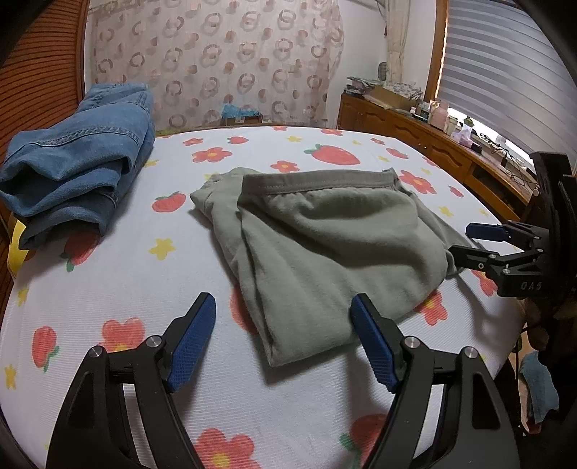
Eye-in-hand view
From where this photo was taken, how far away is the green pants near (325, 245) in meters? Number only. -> 0.127
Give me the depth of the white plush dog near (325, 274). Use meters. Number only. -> Not visible.
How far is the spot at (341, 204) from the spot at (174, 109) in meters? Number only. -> 1.923
